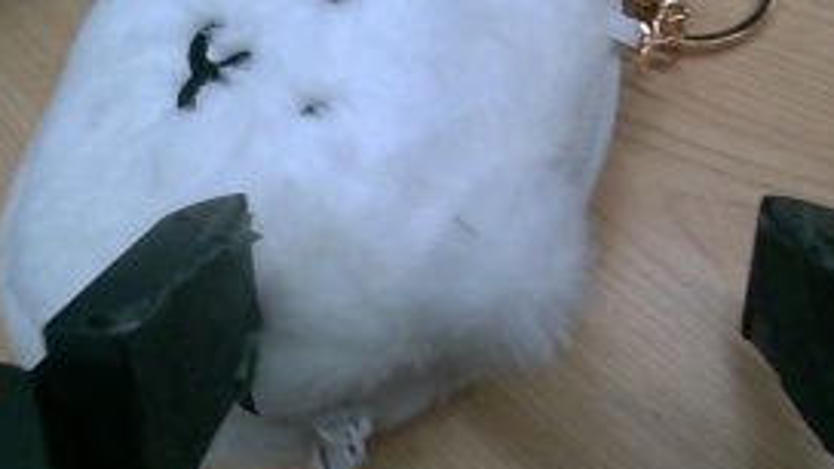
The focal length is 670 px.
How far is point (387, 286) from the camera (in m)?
0.096
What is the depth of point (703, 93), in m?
0.134
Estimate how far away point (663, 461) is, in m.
0.106
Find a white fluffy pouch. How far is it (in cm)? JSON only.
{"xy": [344, 59], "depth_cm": 10.0}
